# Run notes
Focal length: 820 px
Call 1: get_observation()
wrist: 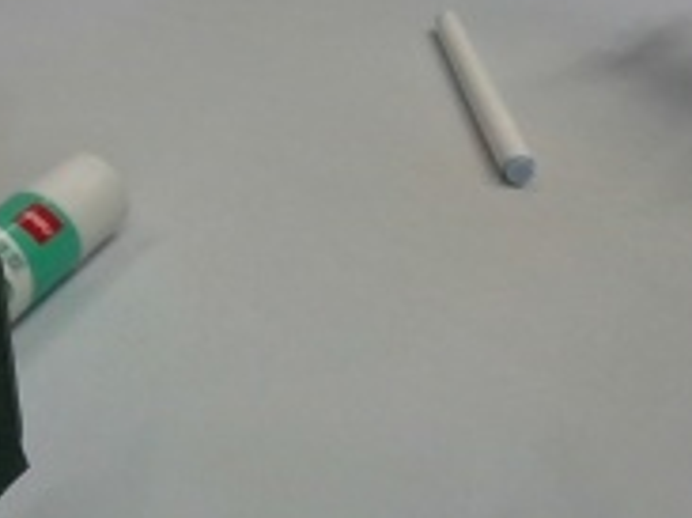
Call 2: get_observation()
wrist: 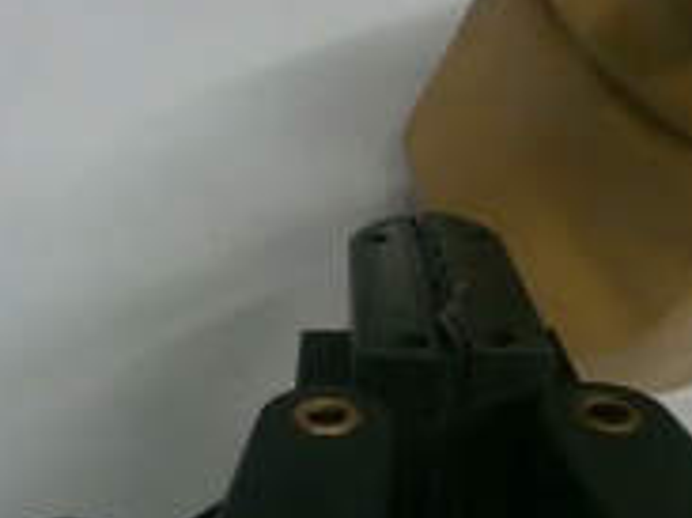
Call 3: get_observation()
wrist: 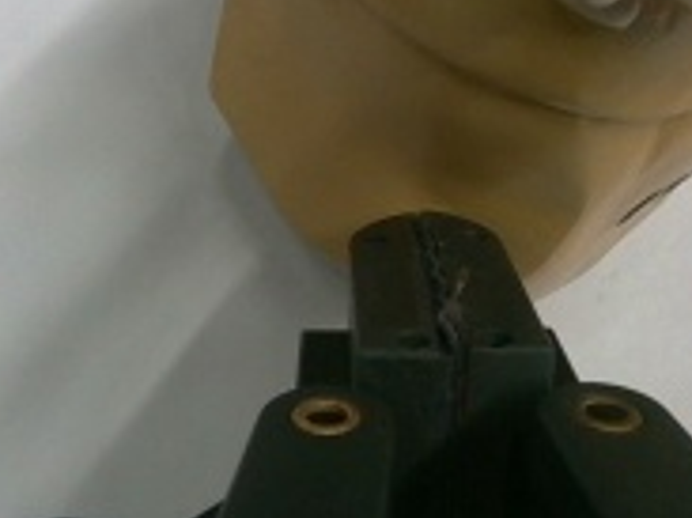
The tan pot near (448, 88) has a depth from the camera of 0.085 m.
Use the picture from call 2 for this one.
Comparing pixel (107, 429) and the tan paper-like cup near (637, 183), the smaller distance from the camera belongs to the tan paper-like cup near (637, 183).
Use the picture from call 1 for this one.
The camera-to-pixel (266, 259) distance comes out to 0.250 m.
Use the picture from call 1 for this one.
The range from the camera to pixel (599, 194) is 0.307 m.
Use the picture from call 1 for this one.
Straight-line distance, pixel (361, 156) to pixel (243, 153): 0.044 m.
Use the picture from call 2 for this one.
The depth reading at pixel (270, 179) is 0.153 m.
